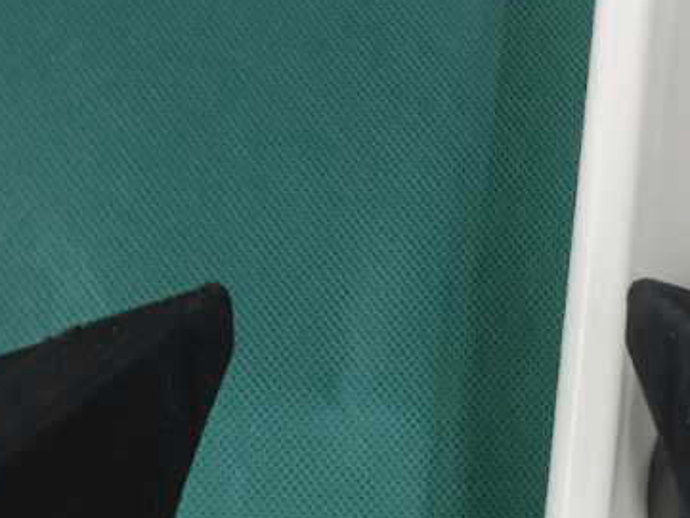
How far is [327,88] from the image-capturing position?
9.96 inches

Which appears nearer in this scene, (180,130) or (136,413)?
(136,413)

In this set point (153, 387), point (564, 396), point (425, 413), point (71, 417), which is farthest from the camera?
point (425, 413)

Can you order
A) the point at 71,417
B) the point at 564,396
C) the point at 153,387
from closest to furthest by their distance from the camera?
the point at 71,417, the point at 153,387, the point at 564,396

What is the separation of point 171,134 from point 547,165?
0.08 metres

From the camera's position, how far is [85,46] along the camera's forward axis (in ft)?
0.82

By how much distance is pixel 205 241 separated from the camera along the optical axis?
24.4 centimetres

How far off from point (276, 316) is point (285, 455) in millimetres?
27

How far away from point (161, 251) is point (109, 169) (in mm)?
19

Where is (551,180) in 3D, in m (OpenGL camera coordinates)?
(0.042, 0.016, -0.252)

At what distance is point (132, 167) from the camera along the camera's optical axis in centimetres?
24.6

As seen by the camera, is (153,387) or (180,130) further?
(180,130)

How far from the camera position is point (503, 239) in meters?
0.25

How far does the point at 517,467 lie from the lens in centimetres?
24.0

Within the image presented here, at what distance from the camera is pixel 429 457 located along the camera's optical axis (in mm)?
239

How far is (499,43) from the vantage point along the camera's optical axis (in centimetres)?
25.8

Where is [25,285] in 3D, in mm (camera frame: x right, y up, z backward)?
(-60, -5, -240)

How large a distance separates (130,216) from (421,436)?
7.1 cm

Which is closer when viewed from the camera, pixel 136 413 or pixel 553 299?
pixel 136 413

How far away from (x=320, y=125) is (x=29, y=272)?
0.207 ft

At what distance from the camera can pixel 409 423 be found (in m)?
0.24

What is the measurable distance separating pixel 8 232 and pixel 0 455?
0.499 ft

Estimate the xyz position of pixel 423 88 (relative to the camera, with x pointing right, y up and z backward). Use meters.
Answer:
(0.016, 0.035, -0.255)
